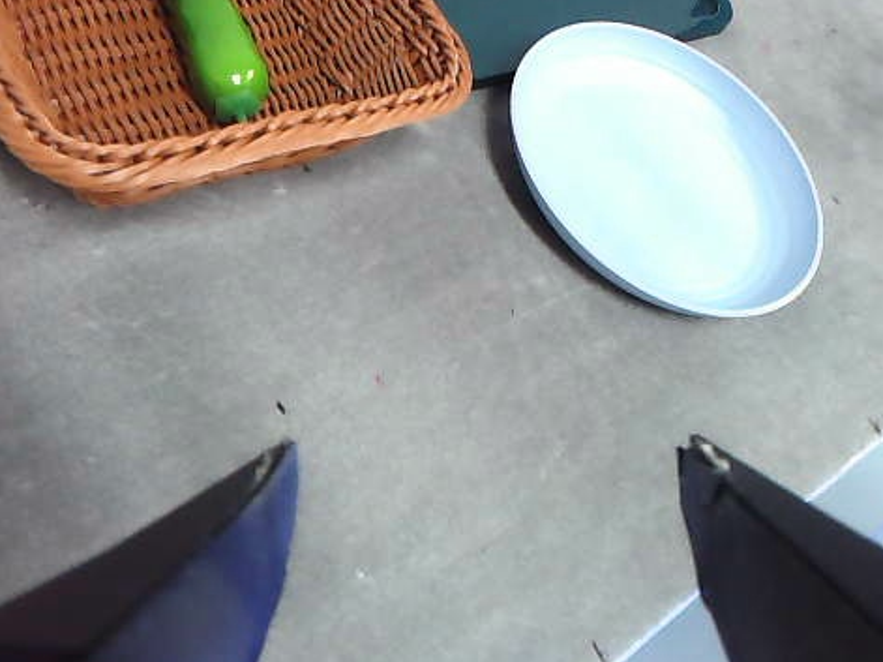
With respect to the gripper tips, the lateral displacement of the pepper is 126 millimetres to the left.
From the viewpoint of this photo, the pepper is 369 millimetres away.
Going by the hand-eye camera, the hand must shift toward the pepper up.
